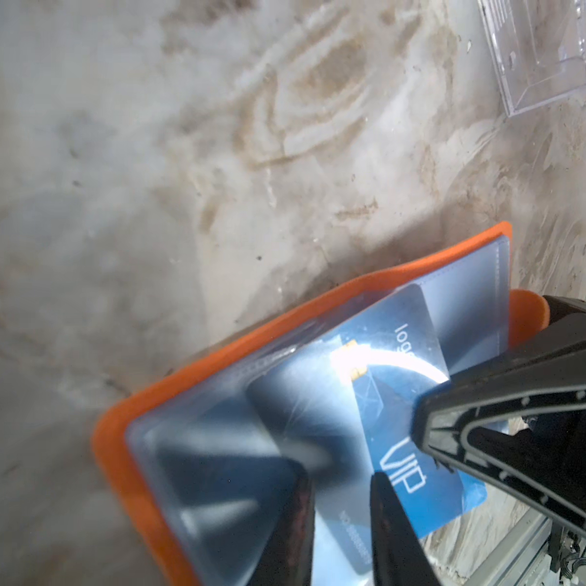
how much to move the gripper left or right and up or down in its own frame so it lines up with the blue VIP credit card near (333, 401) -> left by 0.002m, up by 0.025m
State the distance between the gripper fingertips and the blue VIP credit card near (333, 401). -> 0.027m
